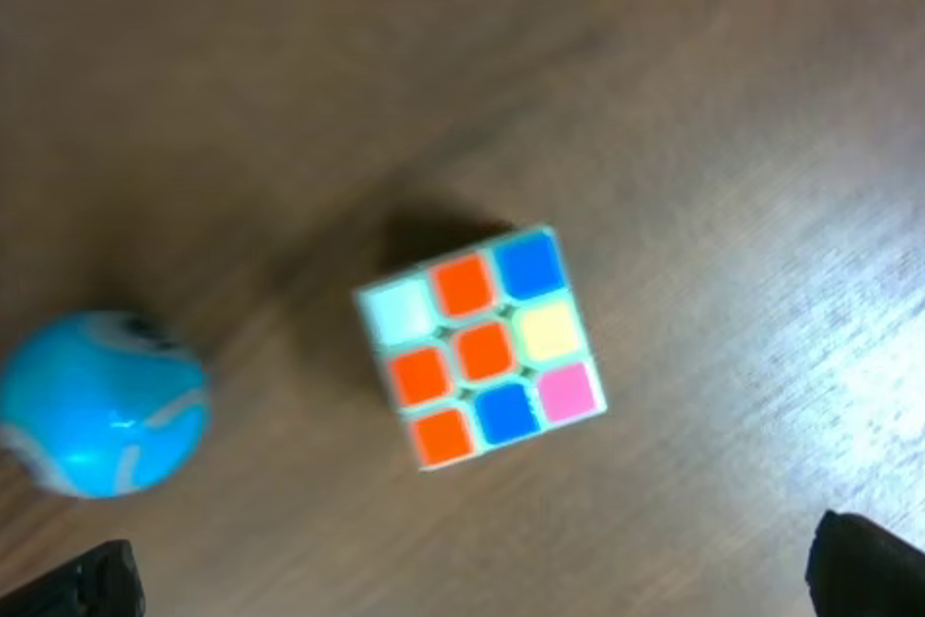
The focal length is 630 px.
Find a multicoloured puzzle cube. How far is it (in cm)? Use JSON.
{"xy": [481, 350], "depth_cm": 17.5}
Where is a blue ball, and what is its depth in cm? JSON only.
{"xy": [103, 387], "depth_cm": 17.9}
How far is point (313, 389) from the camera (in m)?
0.235
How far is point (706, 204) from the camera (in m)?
0.226
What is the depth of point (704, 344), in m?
0.235
